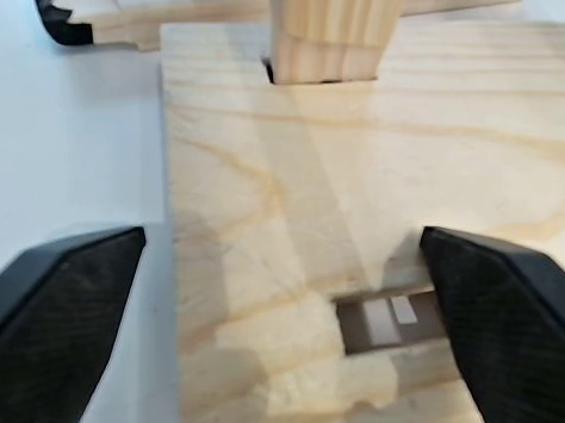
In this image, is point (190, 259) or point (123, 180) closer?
point (190, 259)

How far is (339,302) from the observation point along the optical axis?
0.088 meters

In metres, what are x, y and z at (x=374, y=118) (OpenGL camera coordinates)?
(0.030, 0.031, -0.121)

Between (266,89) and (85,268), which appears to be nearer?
(85,268)

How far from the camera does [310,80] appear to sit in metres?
0.126

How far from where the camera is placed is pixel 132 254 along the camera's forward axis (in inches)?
3.50

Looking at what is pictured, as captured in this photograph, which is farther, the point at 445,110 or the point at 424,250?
the point at 445,110

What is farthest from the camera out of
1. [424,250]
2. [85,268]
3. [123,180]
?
[123,180]

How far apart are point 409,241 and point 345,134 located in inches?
1.56

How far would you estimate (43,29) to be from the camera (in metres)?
0.154

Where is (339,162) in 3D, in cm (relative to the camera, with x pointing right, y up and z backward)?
(1.7, 1.5, -11.0)

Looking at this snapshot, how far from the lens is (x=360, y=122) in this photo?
4.71 inches

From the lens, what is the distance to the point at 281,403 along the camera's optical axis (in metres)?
0.072

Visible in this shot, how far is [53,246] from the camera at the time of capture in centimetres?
7.2

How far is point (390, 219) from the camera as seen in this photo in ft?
0.333

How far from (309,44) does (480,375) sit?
103 millimetres

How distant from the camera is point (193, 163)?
10.4 cm

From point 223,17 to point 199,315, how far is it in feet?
0.445

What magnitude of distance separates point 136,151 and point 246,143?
45mm

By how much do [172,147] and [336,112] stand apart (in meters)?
0.054

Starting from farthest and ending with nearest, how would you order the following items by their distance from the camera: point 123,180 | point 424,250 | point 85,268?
point 123,180 > point 424,250 > point 85,268

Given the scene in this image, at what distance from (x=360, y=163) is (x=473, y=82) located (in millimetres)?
62

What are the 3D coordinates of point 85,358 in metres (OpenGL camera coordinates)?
(-0.040, -0.029, -0.071)
